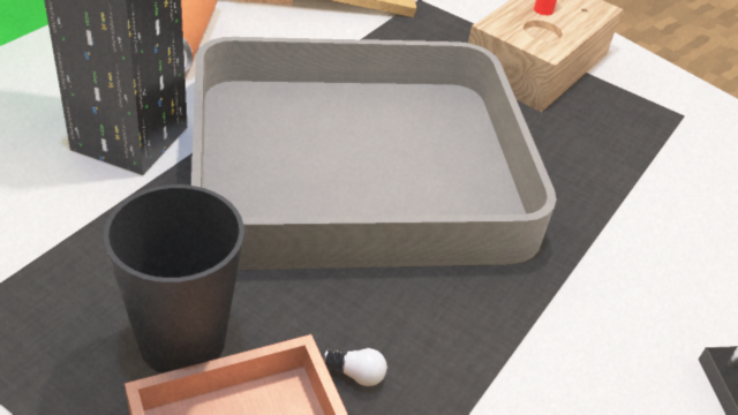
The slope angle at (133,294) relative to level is 83 deg.
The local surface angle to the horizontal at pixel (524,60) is 90 deg.
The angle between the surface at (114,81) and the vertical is 0 deg.
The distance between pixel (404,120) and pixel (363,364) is 12 in.
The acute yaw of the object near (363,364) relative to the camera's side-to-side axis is 11 deg.
